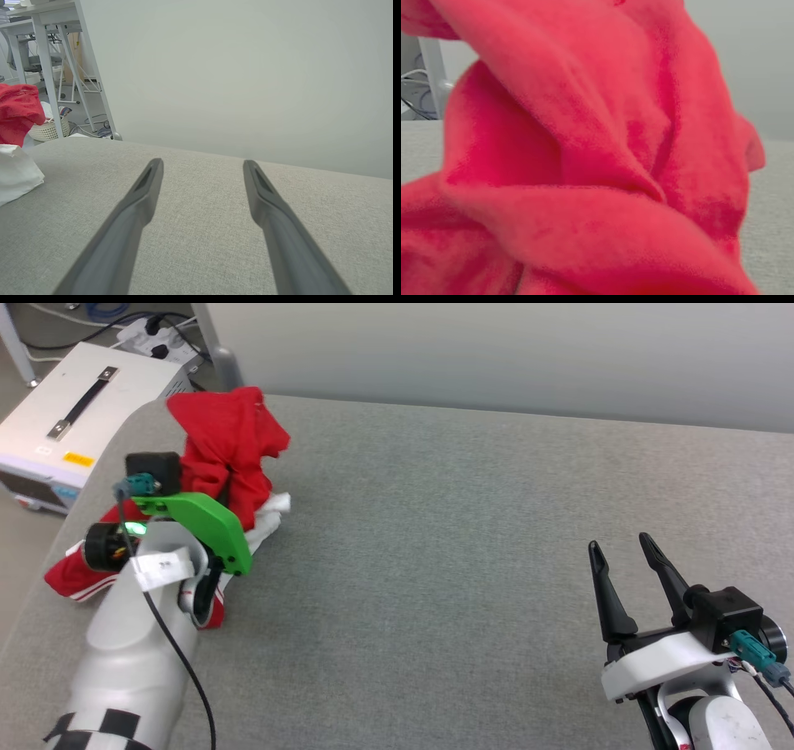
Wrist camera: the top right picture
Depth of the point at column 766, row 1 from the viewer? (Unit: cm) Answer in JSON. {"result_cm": 52.4}
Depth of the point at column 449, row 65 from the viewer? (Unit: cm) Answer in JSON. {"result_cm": 63.8}
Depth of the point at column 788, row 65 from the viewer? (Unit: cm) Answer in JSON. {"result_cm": 57.2}
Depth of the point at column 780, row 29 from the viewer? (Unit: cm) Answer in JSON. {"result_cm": 54.4}
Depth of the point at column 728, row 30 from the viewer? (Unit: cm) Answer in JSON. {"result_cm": 55.1}
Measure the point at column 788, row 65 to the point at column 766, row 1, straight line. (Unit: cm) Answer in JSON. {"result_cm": 9.2}
